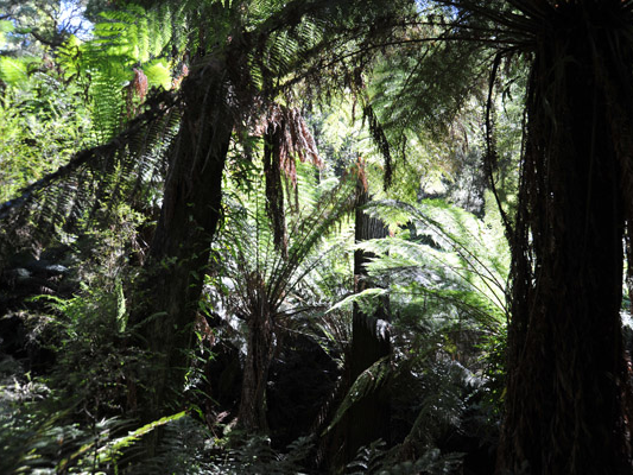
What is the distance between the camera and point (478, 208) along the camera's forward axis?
482 inches

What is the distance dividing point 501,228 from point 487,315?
1.45 metres

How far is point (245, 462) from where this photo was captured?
1976mm

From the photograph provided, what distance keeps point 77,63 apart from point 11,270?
2.64 meters

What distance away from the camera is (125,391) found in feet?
8.25

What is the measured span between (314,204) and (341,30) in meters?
2.83

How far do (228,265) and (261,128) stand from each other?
173cm

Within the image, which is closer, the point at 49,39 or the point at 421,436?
the point at 421,436

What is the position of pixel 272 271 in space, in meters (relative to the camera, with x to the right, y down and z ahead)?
(-0.39, 0.30, 4.53)

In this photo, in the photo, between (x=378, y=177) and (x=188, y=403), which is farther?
(x=378, y=177)

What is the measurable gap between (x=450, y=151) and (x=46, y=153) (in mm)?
2919

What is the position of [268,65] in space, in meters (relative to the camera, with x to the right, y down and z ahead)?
(-0.21, -0.75, 2.24)

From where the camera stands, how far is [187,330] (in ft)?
9.00

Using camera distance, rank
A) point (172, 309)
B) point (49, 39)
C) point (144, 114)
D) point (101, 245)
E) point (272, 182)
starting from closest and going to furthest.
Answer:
point (144, 114), point (172, 309), point (272, 182), point (101, 245), point (49, 39)

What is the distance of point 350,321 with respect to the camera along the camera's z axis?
5.43 m

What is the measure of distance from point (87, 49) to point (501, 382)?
3580 millimetres

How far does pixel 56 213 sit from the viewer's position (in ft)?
6.13

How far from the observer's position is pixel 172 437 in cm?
206

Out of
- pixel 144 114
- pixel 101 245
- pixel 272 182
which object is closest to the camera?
pixel 144 114

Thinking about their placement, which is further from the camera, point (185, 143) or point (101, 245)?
point (101, 245)

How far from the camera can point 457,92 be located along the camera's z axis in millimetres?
2709

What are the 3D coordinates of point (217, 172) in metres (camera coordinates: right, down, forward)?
(-0.56, -0.37, 2.95)

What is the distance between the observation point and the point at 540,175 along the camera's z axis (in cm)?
167
